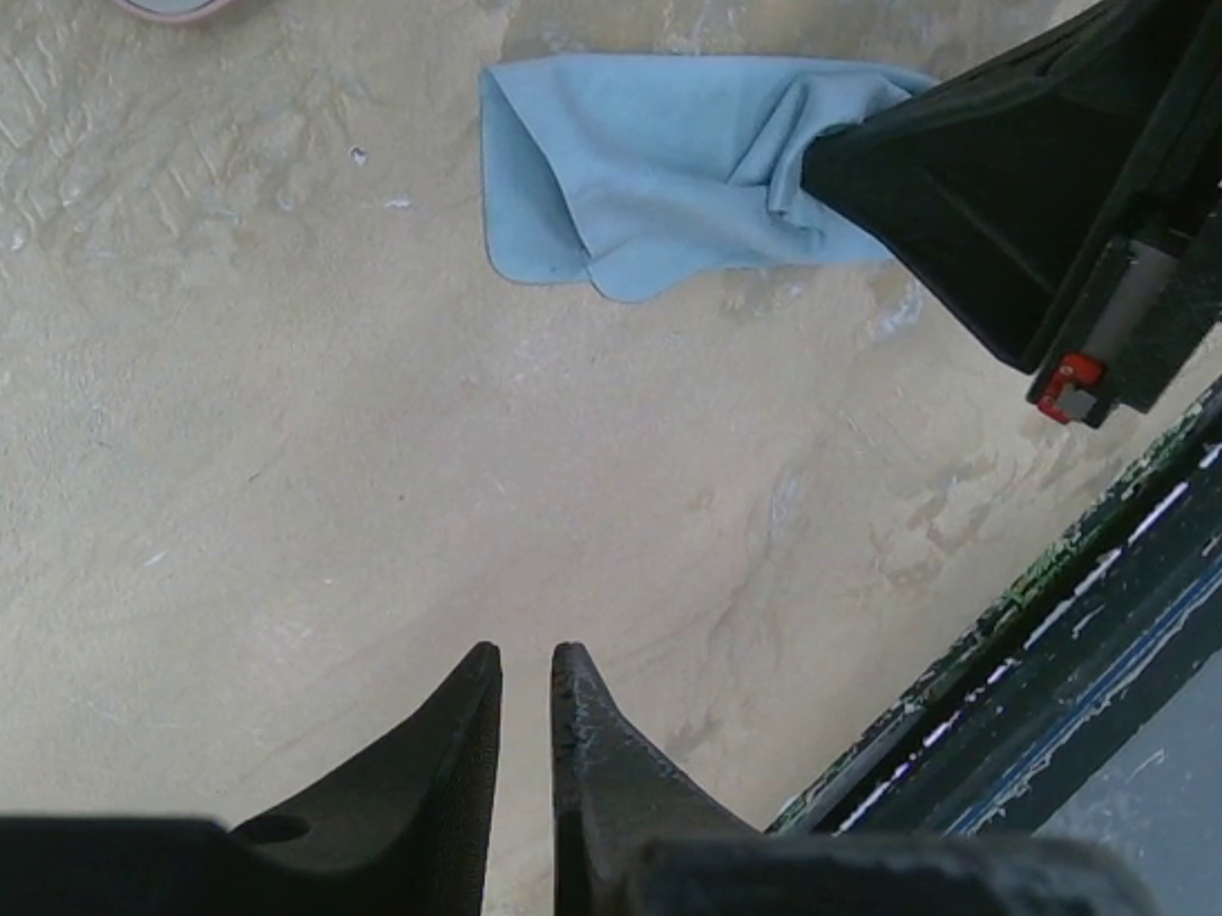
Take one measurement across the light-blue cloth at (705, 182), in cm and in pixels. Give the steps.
Actual size ≈ 5.2 cm
Endpoints: (704, 268), (707, 56)
Size in pixels = √((707 − 704)² + (268 − 56)²) = 212 px
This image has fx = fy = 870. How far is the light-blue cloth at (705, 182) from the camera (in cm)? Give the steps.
Distance = focal length × actual size ÷ size in pixels = 870 × 5.2 ÷ 212 = 21.3 cm
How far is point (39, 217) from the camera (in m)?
0.176
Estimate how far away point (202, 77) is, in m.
0.178
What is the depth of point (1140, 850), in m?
0.473
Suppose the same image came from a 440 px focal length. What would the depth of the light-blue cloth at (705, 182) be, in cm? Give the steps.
Distance = focal length × actual size ÷ size in pixels = 440 × 5.2 ÷ 212 = 10.8 cm
